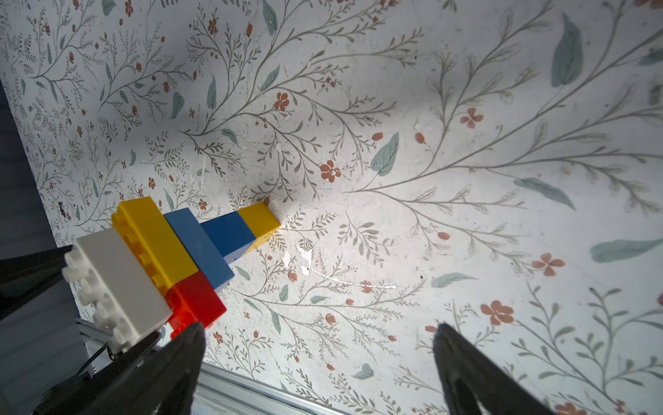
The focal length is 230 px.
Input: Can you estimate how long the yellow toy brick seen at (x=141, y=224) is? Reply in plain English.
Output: The object referred to as the yellow toy brick seen at (x=141, y=224) is roughly 0.061 m long.
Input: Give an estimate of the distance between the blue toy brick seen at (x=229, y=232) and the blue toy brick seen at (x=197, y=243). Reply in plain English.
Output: As the crow flies, the blue toy brick seen at (x=229, y=232) to the blue toy brick seen at (x=197, y=243) is 0.032 m.
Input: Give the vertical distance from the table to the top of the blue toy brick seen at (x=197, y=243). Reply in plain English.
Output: The top of the blue toy brick seen at (x=197, y=243) is 0.092 m above the table.
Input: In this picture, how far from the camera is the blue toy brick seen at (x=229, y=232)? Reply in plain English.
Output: From the lens, the blue toy brick seen at (x=229, y=232) is about 0.200 m away.
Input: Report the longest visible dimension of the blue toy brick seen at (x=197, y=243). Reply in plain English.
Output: The longest visible dimension of the blue toy brick seen at (x=197, y=243) is 0.063 m.
